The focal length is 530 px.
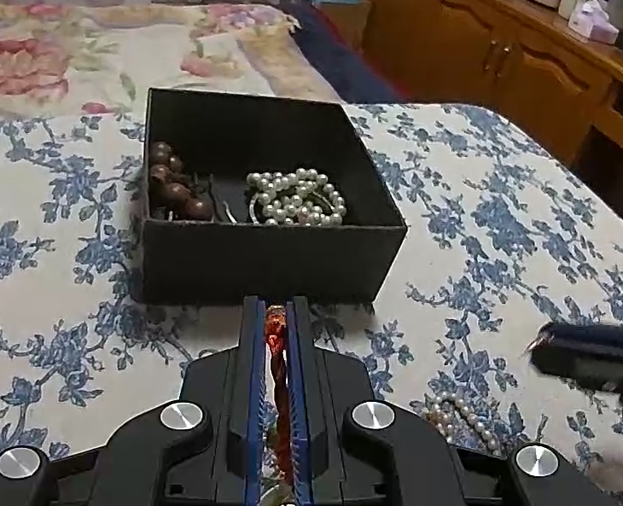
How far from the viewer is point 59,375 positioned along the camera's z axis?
0.213 meters

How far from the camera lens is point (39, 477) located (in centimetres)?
6.5

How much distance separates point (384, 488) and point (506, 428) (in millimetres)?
207

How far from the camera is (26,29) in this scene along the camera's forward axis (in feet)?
3.469

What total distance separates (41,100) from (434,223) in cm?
80.7

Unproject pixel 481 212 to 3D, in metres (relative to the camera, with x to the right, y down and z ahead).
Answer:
(0.133, -0.029, 0.395)

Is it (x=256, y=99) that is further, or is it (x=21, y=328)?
(x=256, y=99)

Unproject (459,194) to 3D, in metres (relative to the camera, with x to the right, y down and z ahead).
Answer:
(0.119, -0.044, 0.407)

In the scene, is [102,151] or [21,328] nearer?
[21,328]

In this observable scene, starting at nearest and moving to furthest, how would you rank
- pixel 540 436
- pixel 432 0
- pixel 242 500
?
pixel 242 500 < pixel 540 436 < pixel 432 0

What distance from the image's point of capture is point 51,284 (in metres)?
0.248

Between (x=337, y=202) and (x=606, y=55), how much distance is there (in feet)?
4.353

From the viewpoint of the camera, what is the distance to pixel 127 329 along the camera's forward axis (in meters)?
0.243

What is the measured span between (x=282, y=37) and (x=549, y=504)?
139.2cm

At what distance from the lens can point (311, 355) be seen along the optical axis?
0.323 feet

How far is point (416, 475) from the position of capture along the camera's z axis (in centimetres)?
7.1

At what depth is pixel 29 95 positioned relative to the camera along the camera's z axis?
863 mm

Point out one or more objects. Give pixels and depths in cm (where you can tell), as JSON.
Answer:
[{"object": "wooden cabinet", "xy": [522, 49], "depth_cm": 141.2}, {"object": "black open box", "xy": [267, 258], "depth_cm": 25.0}, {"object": "pearl strand", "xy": [298, 194]}, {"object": "red cord bracelet", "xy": [276, 351]}]
